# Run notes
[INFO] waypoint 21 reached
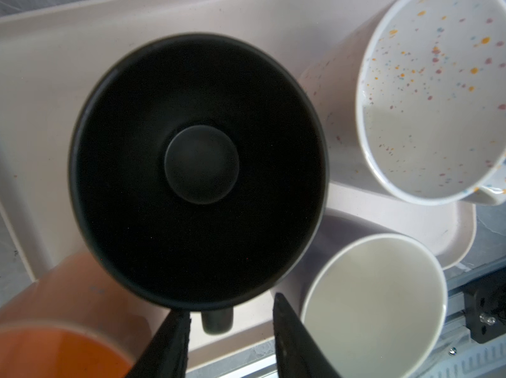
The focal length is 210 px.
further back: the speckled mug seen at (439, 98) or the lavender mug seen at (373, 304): lavender mug
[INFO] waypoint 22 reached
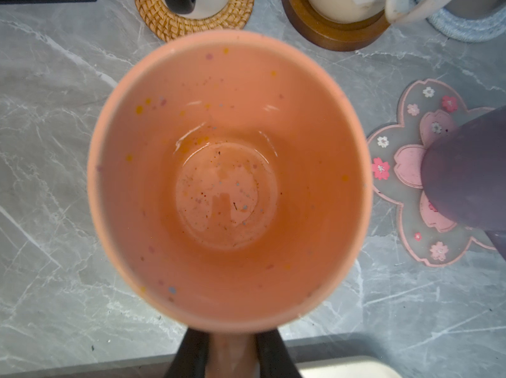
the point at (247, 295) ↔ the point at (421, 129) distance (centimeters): 21.8
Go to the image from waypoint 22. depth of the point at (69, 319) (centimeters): 14.9
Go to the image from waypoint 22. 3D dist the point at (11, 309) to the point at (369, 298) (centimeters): 27.8
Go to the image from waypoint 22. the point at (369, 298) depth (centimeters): 18.6
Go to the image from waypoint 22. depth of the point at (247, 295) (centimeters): 7.7
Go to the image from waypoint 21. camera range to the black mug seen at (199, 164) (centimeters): 15.6
